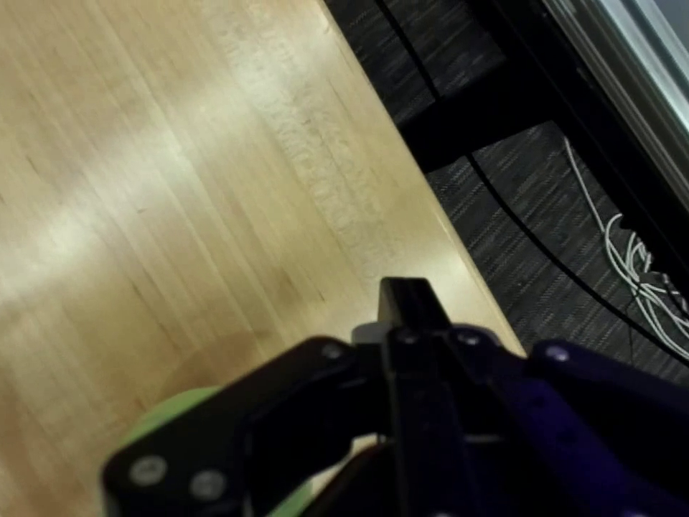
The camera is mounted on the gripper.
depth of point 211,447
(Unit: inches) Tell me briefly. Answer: Point 211,447 lies at roughly 3.4 inches from the camera.
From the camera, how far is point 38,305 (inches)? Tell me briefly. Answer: The estimated depth of point 38,305 from the camera is 7.1 inches.
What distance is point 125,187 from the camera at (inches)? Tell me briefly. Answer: Point 125,187 is at a depth of 7.5 inches.
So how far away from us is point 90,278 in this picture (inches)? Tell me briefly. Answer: The camera sees point 90,278 at a depth of 7.3 inches.
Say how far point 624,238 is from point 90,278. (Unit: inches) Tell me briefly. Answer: A string stretched from point 624,238 to point 90,278 would measure 60.6 inches.
